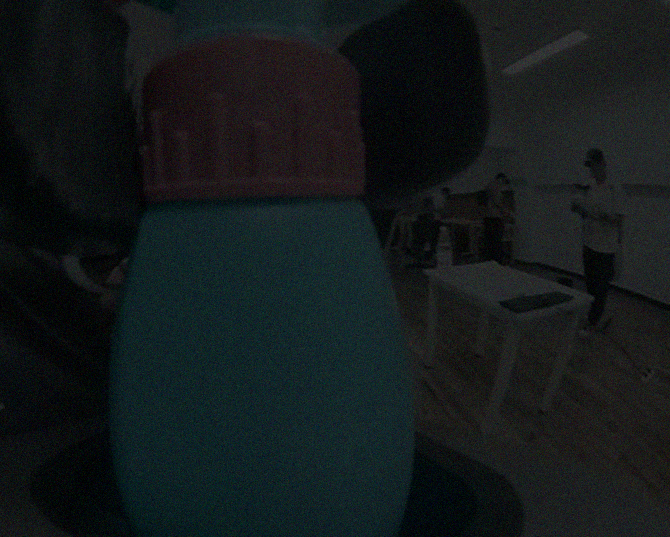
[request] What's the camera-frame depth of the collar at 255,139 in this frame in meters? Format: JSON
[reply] {"answer_m": 0.051}
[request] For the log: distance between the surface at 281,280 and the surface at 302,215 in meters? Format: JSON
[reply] {"answer_m": 0.016}
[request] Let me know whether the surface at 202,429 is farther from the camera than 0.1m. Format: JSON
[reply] {"answer": false}
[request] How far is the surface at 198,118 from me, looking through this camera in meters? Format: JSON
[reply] {"answer_m": 0.048}
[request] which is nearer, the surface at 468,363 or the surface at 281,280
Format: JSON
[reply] {"answer": "surface at 281,280"}
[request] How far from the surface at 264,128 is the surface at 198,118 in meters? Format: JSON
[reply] {"answer_m": 0.016}
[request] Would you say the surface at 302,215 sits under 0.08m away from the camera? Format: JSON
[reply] {"answer": true}
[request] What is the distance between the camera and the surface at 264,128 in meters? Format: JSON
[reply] {"answer_m": 0.051}
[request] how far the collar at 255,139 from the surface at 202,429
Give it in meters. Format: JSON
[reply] {"answer_m": 0.067}
